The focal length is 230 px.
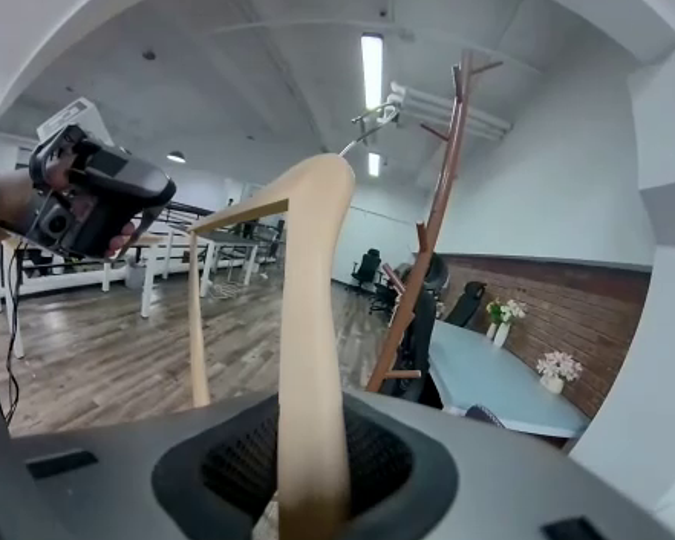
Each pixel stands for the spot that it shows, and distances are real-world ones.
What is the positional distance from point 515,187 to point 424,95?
1254 mm

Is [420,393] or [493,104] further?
[493,104]

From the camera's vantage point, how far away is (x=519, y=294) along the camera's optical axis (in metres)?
1.527

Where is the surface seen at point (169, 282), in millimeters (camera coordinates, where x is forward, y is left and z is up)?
(2568, 2189, -161)

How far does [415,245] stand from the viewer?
5854 millimetres

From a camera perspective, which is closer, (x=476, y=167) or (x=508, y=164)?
(x=508, y=164)

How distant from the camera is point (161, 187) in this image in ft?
0.476

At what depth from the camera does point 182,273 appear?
10.186ft

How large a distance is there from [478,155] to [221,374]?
384.5cm

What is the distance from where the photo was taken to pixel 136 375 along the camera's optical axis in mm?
1054

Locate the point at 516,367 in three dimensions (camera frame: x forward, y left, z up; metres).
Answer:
(1.124, -1.049, -0.560)

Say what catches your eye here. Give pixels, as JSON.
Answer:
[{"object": "hanger", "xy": [319, 276]}]

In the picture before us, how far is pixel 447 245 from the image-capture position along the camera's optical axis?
3291 millimetres

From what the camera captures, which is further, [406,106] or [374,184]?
[374,184]

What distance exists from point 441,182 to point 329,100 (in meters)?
3.833

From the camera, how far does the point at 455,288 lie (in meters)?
2.836

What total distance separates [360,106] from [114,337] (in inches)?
169.22

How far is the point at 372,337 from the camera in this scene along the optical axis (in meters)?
3.142
